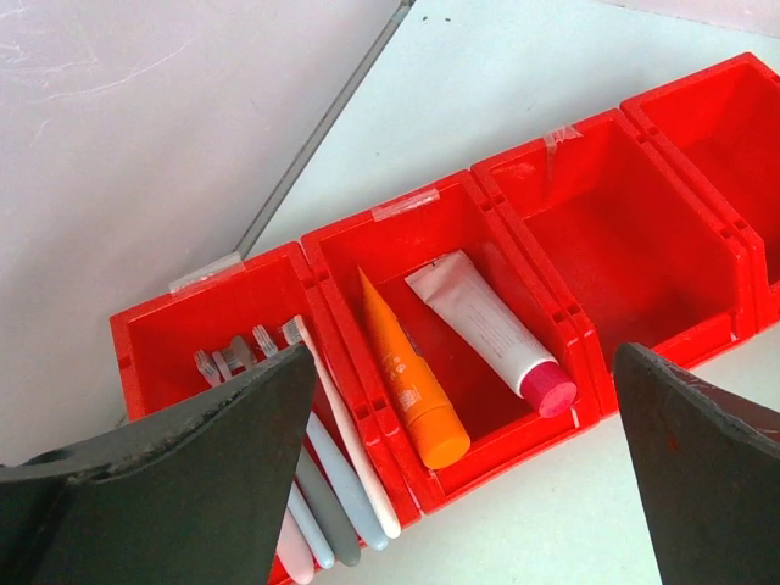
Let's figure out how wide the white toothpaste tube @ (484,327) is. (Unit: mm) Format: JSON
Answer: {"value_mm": 34}
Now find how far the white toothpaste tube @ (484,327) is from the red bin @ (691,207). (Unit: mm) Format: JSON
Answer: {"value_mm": 153}
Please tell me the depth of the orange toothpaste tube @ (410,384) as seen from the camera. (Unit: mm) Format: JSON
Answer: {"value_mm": 298}
